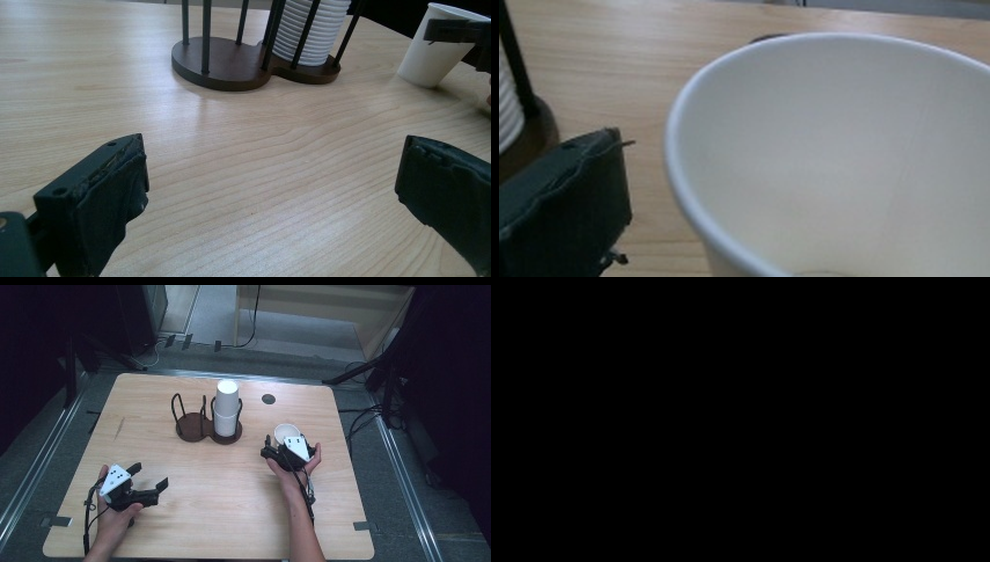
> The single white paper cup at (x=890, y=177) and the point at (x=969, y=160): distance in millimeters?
26
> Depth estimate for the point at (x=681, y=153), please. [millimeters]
72
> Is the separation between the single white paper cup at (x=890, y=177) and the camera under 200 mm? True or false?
true
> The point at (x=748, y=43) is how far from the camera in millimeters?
305
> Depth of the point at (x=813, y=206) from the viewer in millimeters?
129
